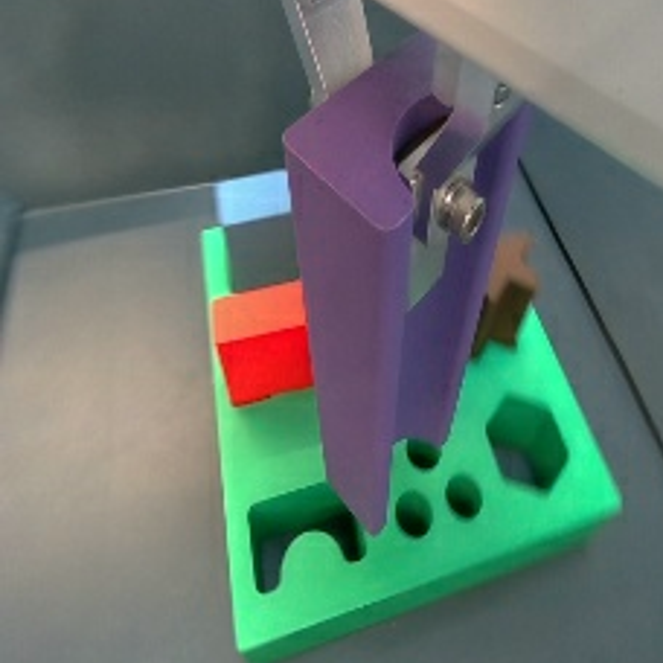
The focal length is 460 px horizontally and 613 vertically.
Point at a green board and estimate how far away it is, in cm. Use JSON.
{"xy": [330, 574], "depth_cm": 24.6}
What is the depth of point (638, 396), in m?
0.361
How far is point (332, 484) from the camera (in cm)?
22.9
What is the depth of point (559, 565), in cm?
30.4
